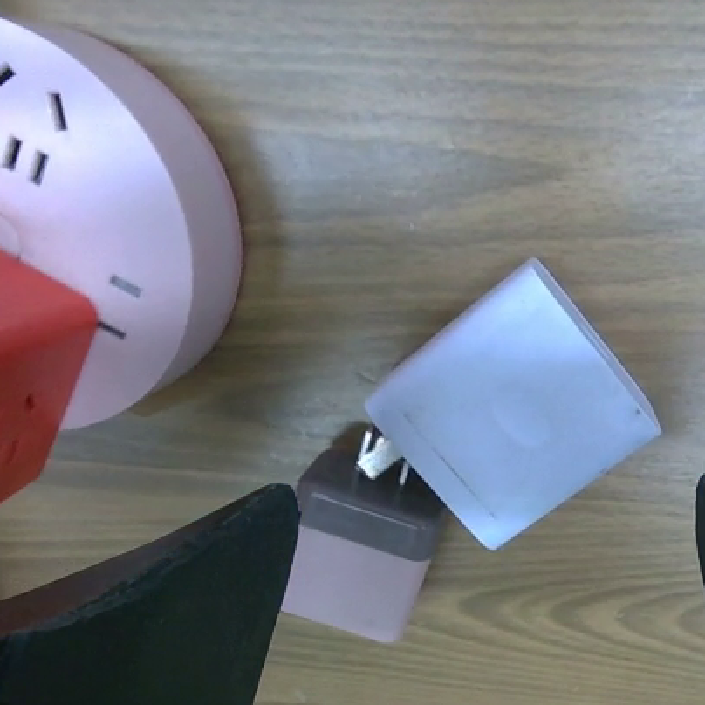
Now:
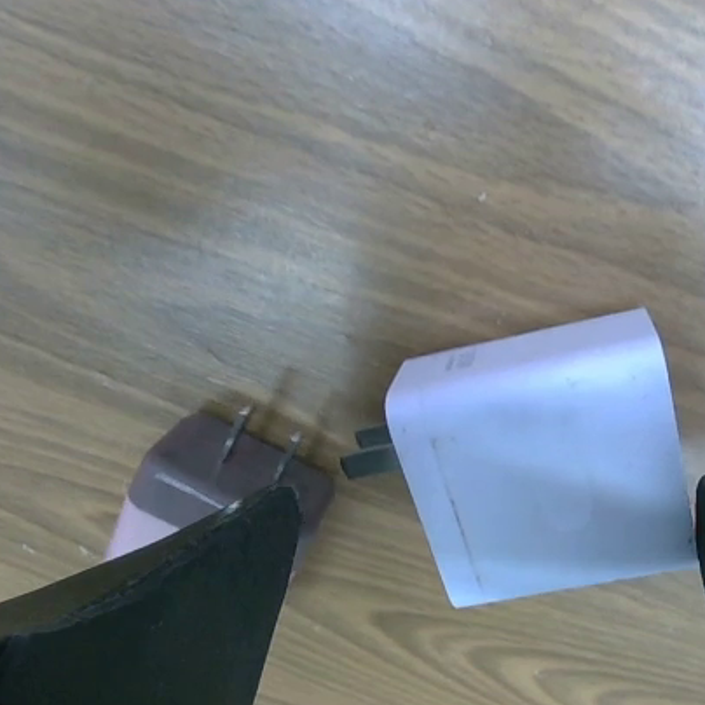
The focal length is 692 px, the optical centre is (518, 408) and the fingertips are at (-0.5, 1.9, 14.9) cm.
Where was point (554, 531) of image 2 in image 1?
[527, 449]
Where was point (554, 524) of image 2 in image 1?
[525, 443]
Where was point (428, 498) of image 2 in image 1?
[423, 463]
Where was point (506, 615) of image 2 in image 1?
[569, 566]
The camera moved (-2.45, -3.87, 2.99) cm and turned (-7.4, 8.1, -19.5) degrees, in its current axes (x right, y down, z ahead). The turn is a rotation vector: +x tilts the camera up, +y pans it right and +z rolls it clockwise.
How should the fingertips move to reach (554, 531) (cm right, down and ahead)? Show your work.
In image 1: (527, 449)
Lens distortion: small
Corrected for the turn = (527, 449) rotated by (7.4, -8.1, 19.5) degrees = (431, 345)
Disparity in y = 345 - 531 = -186 px
Pixels from centre = 345 - 408 = -63 px
Depth = (focal length * move down - pixels from centre * move ahead) / disparity = (692 * (-3.87) - (-63) * 2.99) / (-186) = (-2678.04 - (-188.37)) / (-186) = -2489.67 / (-186) = 13.4 cm
Right of the camera = (x - centre x) * depth / focal length = (554 - 518) * 13.4 / 692 = 0.7 cm
Down from the camera = (y - centre y) * depth / focal length = (531 - 408) * 13.4 / 692 = 2.4 cm
From the fingertips = (right, down, depth) - fingertips = (0.7, 2.4, 13.4) - (-0.5, 1.9, 14.9) = (1.2, 0.5, -1.5) cm
If I closed now, would that point be between the fingertips? yes
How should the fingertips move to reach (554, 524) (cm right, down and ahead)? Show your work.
In image 1: (525, 443)
Lens distortion: small
Corrected for the turn = (525, 443) rotated by (7.4, -8.1, 19.5) degrees = (431, 339)
Disparity in y = 339 - 524 = -185 px
Pixels from centre = 339 - 408 = -69 px
Depth = (focal length * move down - pixels from centre * move ahead) / disparity = (692 * (-3.87) - (-69) * 2.99) / (-185) = (-2678.04 - (-206.31)) / (-185) = -2471.73 / (-185) = 13.4 cm
Right of the camera = (x - centre x) * depth / focal length = (554 - 518) * 13.4 / 692 = 0.7 cm
Down from the camera = (y - centre y) * depth / focal length = (524 - 408) * 13.4 / 692 = 2.2 cm
From the fingertips = (right, down, depth) - fingertips = (0.7, 2.2, 13.4) - (-0.5, 1.9, 14.9) = (1.2, 0.3, -1.5) cm
If I closed now, would that point be between the fingertips? yes
